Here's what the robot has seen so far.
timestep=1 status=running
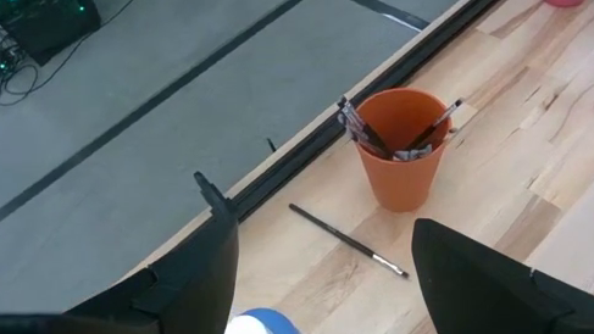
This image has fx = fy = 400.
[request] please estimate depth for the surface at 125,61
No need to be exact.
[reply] 2.2 m.
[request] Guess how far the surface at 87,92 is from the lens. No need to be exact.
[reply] 2.1 m.
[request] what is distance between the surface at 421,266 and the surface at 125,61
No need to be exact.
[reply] 2.4 m.
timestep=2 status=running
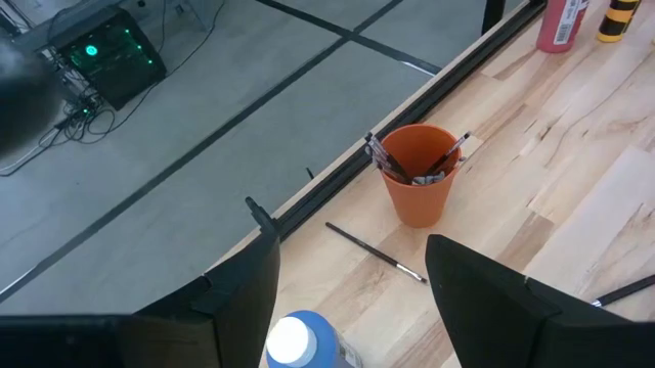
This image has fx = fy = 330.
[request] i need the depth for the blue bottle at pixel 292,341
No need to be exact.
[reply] 0.2 m.
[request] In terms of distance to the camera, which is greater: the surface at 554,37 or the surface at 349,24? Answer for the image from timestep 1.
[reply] The surface at 349,24.
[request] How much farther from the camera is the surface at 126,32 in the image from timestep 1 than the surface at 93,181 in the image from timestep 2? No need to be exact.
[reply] 0.4 m.
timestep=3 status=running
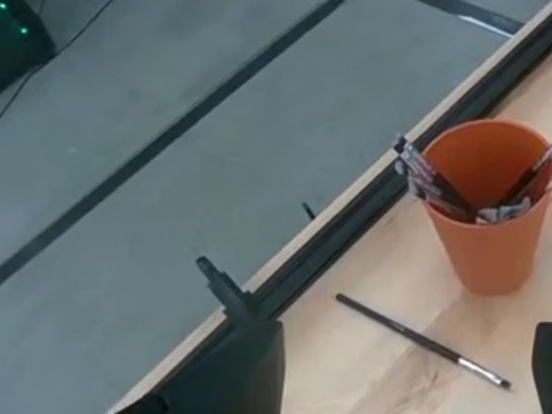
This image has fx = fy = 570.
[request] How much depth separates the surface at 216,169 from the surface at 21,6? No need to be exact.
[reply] 0.7 m.
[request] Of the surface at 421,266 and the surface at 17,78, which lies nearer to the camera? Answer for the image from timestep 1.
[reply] The surface at 421,266.
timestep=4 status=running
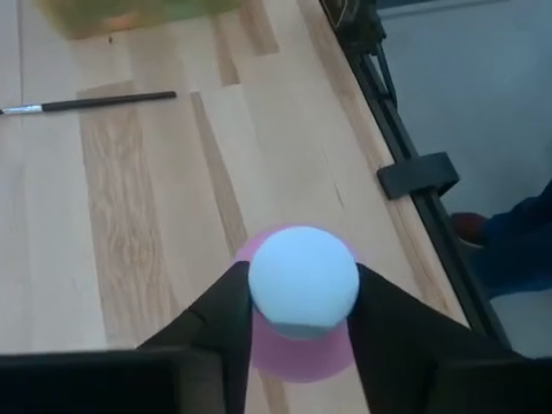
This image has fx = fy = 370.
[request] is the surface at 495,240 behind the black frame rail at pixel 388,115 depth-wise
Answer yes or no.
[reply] Yes.
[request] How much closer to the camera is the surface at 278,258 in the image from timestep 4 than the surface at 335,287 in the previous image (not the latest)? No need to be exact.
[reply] 0.3 m.
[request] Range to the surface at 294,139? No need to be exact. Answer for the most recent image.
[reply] 0.3 m.
